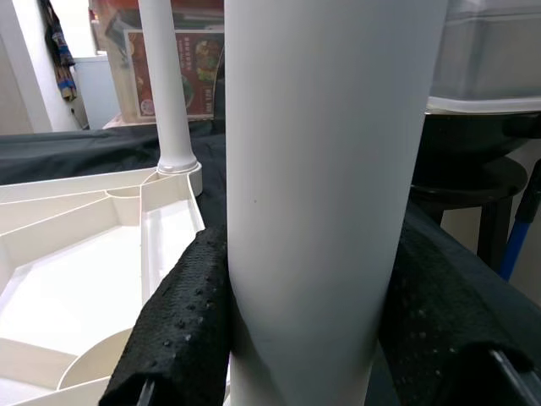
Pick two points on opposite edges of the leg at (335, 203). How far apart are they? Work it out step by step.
Actual span ≈ 3.5 cm
Endpoints: (227, 203), (406, 203)
Span in pixels = 406 − 227 = 179 px
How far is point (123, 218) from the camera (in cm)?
36.7
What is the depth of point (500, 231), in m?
0.65
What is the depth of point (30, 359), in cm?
20.5
